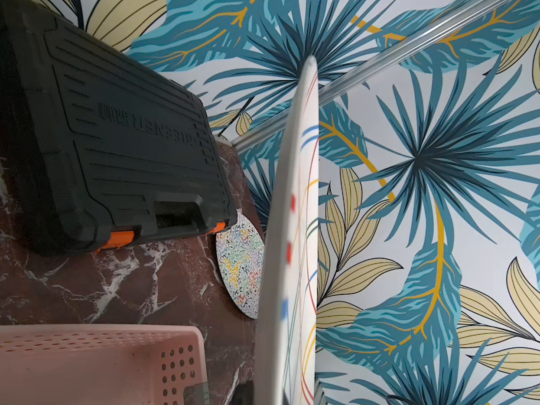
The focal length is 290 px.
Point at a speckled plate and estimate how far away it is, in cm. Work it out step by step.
Location: (239, 240)
Opposite edges: (239, 210), (242, 311)
Span in pixels = √((242 − 239)² + (311 − 210)²) = 101 px
Physical span ≈ 24.7 cm
Depth = focal length × physical span ÷ span in pixels = 290 × 24.7 ÷ 101 = 70.9 cm
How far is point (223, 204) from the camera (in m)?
0.57
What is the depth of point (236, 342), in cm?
59.8
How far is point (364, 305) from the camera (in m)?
0.83
